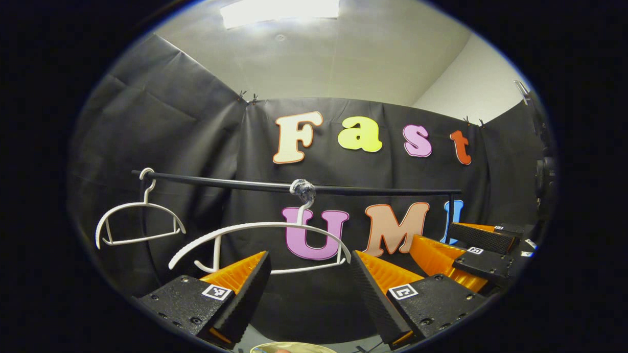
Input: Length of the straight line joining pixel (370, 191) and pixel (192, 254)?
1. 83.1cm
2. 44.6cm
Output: 1.
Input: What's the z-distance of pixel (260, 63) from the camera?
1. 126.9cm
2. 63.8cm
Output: 1.
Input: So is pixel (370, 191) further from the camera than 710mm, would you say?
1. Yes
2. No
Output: 2.
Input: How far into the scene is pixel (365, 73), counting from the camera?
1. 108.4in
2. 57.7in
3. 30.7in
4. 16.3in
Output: 2.
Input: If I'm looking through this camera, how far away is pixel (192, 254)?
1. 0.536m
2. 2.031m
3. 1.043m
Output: 1.
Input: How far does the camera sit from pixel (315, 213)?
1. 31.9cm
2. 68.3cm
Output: 2.
